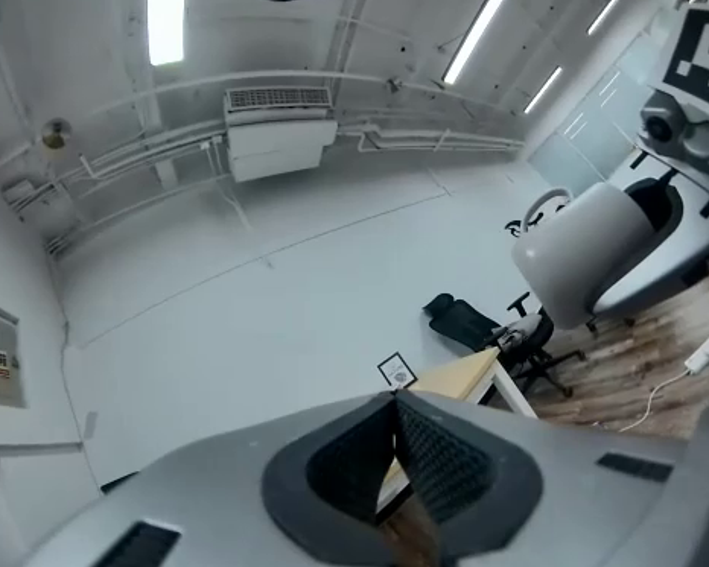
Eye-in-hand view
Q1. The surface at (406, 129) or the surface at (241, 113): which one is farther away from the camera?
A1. The surface at (406, 129)

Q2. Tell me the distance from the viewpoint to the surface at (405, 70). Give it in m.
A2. 2.15 m

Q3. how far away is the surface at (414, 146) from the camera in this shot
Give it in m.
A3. 2.45 m

